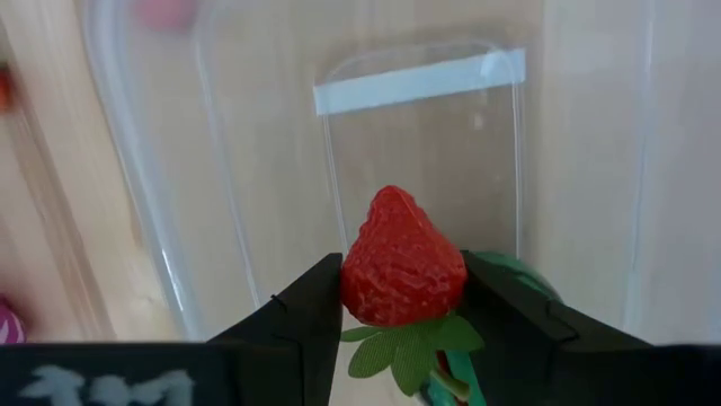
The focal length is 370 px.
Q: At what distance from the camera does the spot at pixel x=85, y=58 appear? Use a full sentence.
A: The z-distance from the camera to the spot at pixel x=85, y=58 is 0.165 metres.
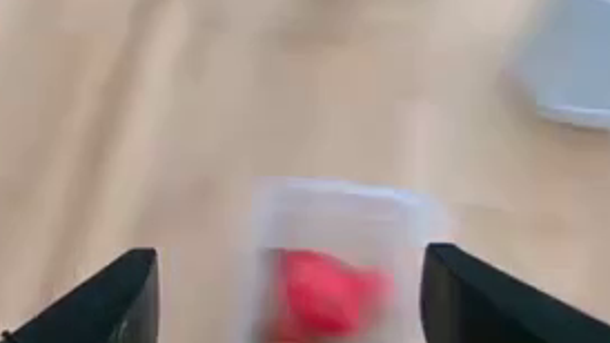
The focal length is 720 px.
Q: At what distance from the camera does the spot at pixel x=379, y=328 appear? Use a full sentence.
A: The z-distance from the camera to the spot at pixel x=379, y=328 is 0.510 metres.
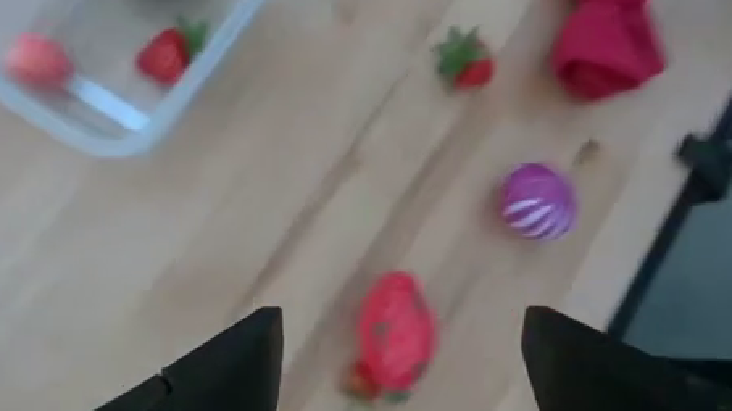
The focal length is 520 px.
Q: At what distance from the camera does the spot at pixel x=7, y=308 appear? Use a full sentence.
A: The z-distance from the camera to the spot at pixel x=7, y=308 is 0.276 metres.
